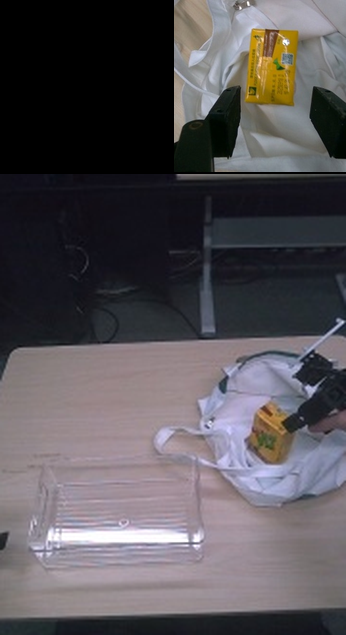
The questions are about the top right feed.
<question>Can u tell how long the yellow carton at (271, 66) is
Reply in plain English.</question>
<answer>Around 6.1 centimeters long.</answer>
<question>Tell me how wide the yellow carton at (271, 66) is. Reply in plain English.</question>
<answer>That'd be about 3.8 centimeters.</answer>
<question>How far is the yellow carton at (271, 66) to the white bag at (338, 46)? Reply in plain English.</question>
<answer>That's roughly 14.4 centimeters.</answer>
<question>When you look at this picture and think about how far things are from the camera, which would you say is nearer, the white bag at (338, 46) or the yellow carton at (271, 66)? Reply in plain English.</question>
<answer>The yellow carton, I think.</answer>
